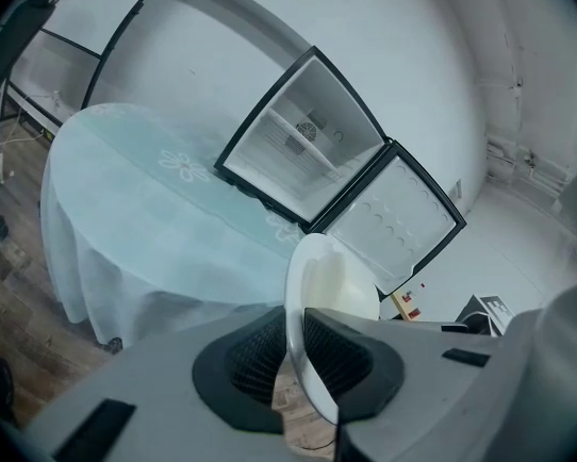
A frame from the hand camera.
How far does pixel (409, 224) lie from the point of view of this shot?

46.8 centimetres

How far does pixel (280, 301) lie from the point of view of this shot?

27.9 centimetres

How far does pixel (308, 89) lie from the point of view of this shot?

48.2 centimetres

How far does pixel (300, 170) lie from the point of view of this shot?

68.7 centimetres

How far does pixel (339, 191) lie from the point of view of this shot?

54.9 centimetres

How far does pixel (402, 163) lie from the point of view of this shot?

43.4 centimetres

